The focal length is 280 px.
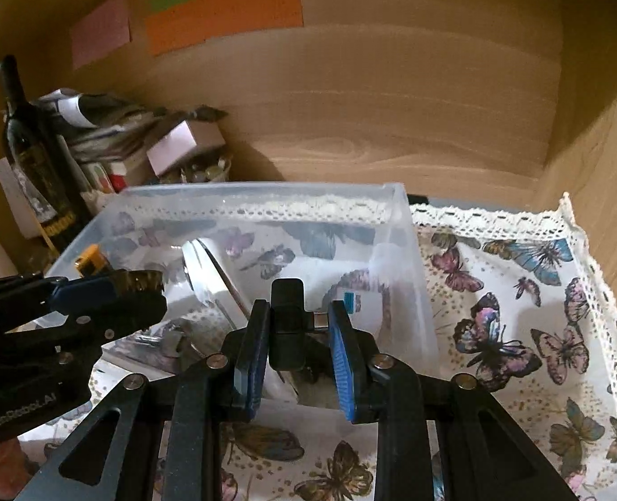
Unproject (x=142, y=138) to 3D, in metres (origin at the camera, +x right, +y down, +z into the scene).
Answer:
(-0.192, -0.130, 0.261)

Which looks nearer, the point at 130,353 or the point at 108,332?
the point at 108,332

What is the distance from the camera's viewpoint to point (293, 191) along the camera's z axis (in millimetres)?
208

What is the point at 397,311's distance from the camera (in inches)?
7.35

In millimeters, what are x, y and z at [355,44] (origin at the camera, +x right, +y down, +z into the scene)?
(52, -212, 227)

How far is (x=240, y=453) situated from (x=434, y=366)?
0.117 metres

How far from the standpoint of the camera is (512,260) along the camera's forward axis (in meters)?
0.221

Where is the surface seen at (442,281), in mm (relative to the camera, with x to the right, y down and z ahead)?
(112, 26, 210)

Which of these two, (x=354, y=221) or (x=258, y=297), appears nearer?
(x=258, y=297)

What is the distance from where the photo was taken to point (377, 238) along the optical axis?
0.249 metres

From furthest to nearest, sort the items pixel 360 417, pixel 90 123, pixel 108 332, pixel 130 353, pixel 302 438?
pixel 90 123 → pixel 130 353 → pixel 302 438 → pixel 108 332 → pixel 360 417

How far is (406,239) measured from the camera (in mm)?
150

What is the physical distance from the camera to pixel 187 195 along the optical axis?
225 mm

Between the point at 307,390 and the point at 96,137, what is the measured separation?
33.4cm

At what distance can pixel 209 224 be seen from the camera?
0.287 m

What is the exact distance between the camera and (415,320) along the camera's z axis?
119 millimetres

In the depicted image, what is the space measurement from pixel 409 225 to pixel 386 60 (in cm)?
20.1

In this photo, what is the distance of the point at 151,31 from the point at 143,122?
135 mm

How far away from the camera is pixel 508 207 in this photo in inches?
10.11

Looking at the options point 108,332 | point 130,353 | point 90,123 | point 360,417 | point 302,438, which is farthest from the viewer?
point 90,123

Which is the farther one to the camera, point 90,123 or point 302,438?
point 90,123

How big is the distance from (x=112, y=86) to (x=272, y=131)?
268mm

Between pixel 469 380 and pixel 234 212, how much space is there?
0.273 metres
